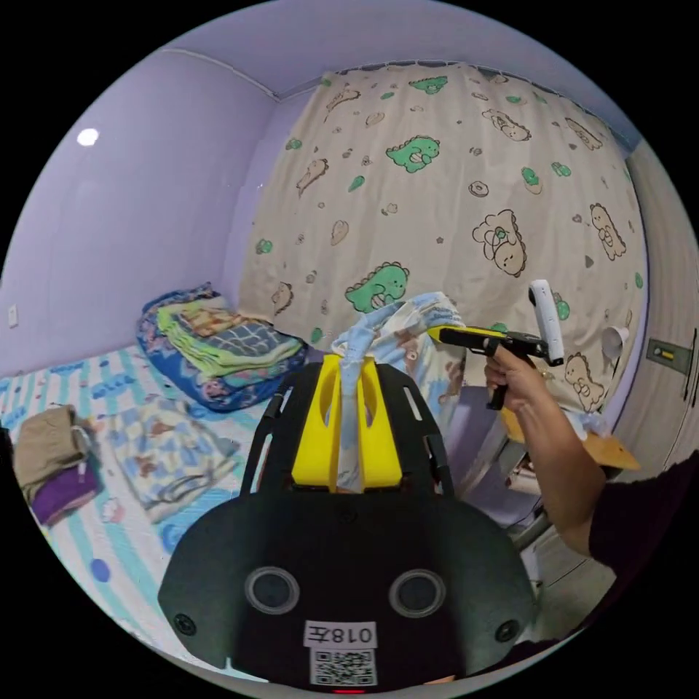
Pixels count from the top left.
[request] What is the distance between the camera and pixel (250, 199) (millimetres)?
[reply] Pixel (250, 199) is at a depth of 950 millimetres.
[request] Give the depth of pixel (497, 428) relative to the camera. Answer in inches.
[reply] Pixel (497, 428) has a depth from the camera of 19.0 inches.
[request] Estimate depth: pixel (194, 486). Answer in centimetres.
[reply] Relative to the camera, pixel (194, 486) sits at a depth of 29.9 centimetres.
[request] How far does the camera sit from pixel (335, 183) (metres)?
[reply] In this image, the depth of pixel (335, 183) is roughly 0.639 metres.
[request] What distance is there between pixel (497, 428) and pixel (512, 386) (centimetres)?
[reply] The direct distance between pixel (497, 428) and pixel (512, 386) works out to 38.4 centimetres.
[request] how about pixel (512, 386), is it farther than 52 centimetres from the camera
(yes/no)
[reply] No.
